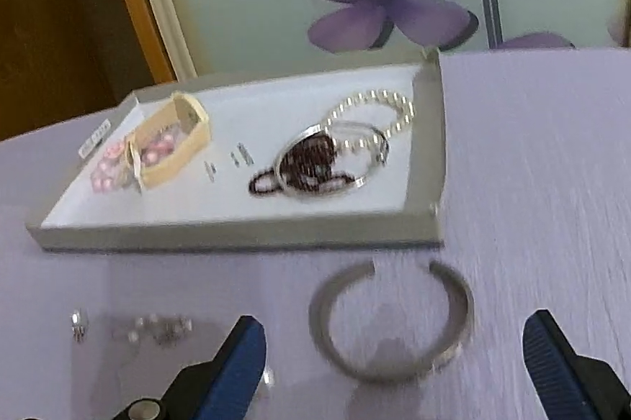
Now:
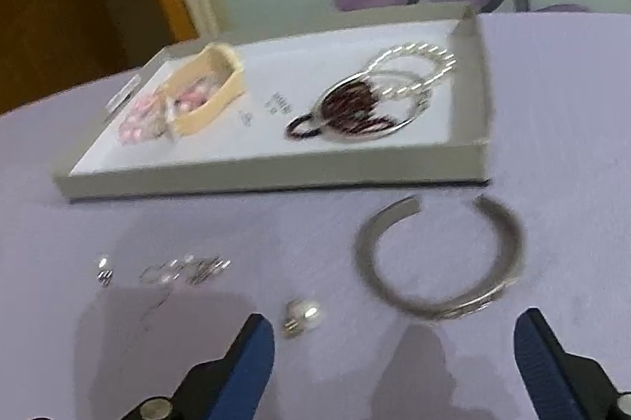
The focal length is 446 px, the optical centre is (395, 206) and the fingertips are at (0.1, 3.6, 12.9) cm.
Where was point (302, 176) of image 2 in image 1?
[262, 235]
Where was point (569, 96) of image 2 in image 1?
[529, 146]
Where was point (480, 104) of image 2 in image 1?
[438, 159]
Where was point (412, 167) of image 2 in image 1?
[368, 228]
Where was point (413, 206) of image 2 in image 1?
[367, 269]
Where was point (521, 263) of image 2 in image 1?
[471, 329]
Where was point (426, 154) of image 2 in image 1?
[379, 219]
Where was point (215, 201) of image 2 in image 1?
[180, 258]
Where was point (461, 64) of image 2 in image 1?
[420, 114]
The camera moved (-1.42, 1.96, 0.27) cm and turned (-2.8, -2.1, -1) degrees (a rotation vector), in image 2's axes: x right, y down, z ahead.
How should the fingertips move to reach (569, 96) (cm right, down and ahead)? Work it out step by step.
Same point in image 1: (529, 146)
Lens distortion: too large to triangulate
Depth ≈ 26.1 cm
Right of the camera ≈ 11.0 cm
Down from the camera ≈ -6.9 cm
From the fingertips = (right, down, depth) - fingertips = (11.0, -6.9, 26.1) - (0.1, 3.6, 12.9) = (10.9, -10.5, 13.2) cm
Between the fingers? no
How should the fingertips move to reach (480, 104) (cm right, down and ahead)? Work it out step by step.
Same point in image 1: (438, 159)
Lens distortion: too large to triangulate
Depth ≈ 24.7 cm
Right of the camera ≈ 4.9 cm
Down from the camera ≈ -5.8 cm
From the fingertips = (right, down, depth) - fingertips = (4.9, -5.8, 24.7) - (0.1, 3.6, 12.9) = (4.8, -9.4, 11.8) cm
Between the fingers? no
